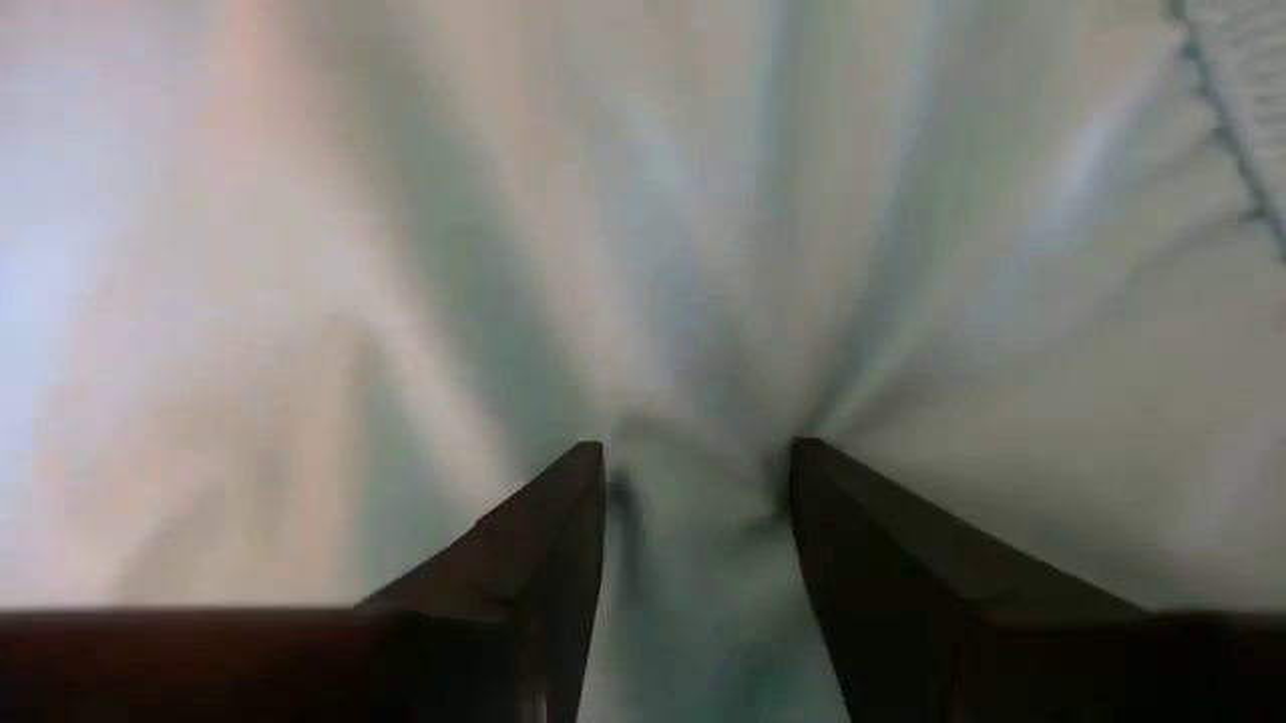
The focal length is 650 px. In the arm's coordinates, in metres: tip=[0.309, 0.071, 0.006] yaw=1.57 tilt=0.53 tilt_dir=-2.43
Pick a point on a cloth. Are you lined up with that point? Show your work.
Cloth: pixel (422, 239)
Spot straight below the gripper: (708, 472)
Error right in the image: about -0.052 m
Error up in the image: about 0.042 m
Image right, in the arm's axes = (cos(yaw), sin(yaw)) = (cos(1.57), sin(1.57)) = (0.001, 1.000)
Image up, in the arm's axes = (-sin(yaw), cos(yaw)) = (-1.000, 0.001)
Move = error right * image right + error up * image up = -0.052 * (0.001, 1.000) + 0.042 * (-1.000, 0.001) = (-0.042, -0.052) m
Goal = tip + move = (0.309, 0.071) + (-0.042, -0.052) = (0.267, 0.019) m
Length of the move = sqrt((-0.042)^2 + (-0.052)^2) = 0.067 m
Lined up (within 0.02 m)? 0.067 >= 0.02, so no
